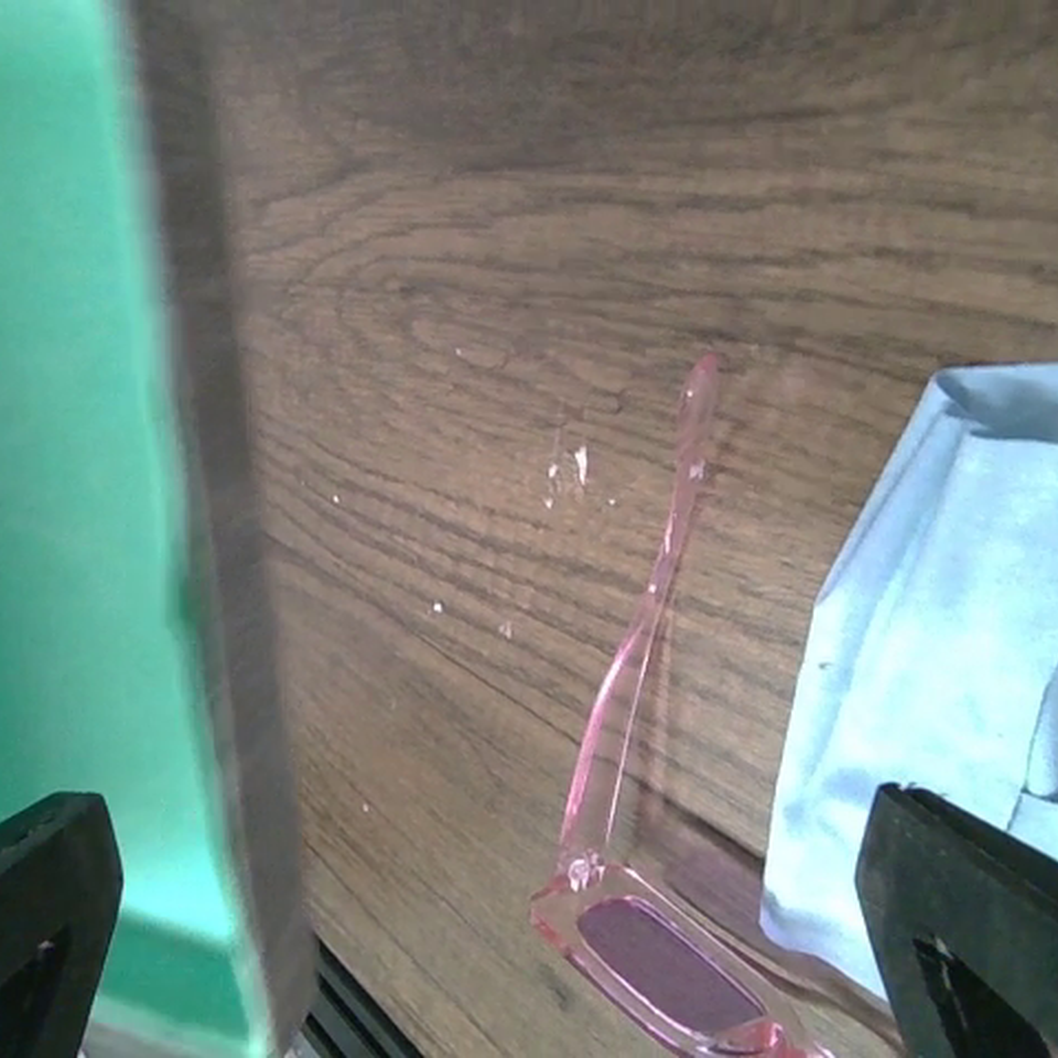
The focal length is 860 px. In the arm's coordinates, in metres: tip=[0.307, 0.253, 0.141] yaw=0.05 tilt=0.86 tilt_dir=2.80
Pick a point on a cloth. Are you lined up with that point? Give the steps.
Cloth: at (995, 662)
Going straight down, the gripper lands at: (918, 643)
Error right in the image: about 0.014 m
Error up in the image: about -0.001 m
Image right, in the arm's axes = (cos(yaw), sin(yaw)) = (cos(0.05), sin(0.05)) = (0.999, 0.050)
Image up, in the arm's axes = (-sin(yaw), cos(yaw)) = (-0.050, 0.999)
Move = error right * image right + error up * image up = 0.014 * (0.999, 0.050) + (-0.001) * (-0.050, 0.999) = (0.014, 0.000) m
Target = tip + move = (0.307, 0.253) + (0.014, 0.000) = (0.321, 0.253) m
Distance to move = sqrt(0.014^2 + 0.000^2) = 0.014 m
Lined up (within 0.02 m)? 0.014 < 0.02, so yes
